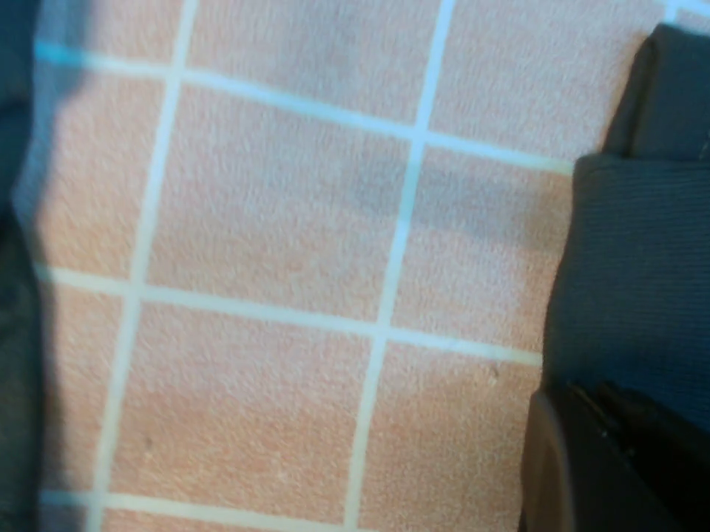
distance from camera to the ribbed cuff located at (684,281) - 0.132 m
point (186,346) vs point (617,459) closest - Point (617,459)
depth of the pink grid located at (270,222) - 0.130 m
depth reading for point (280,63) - 0.130 m
